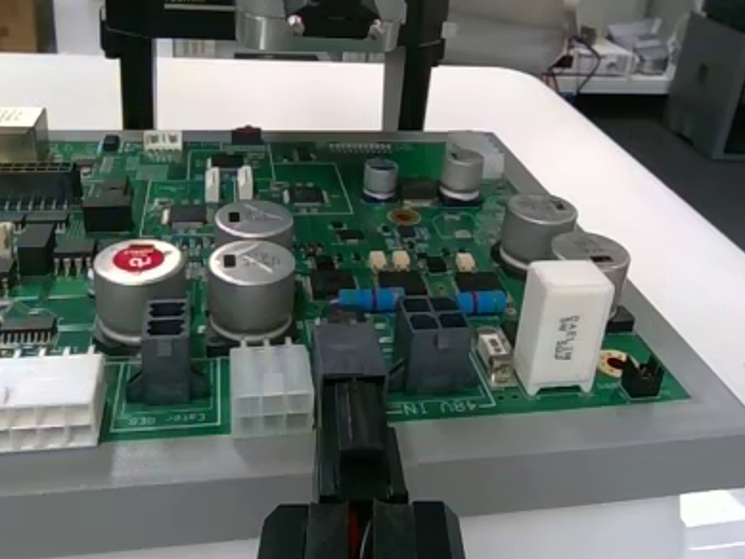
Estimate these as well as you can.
the white relay block @ 564,318 grip opening	16 mm
the white relay block @ 564,318 major axis length	25 mm
depth to the white relay block @ 564,318	142 mm
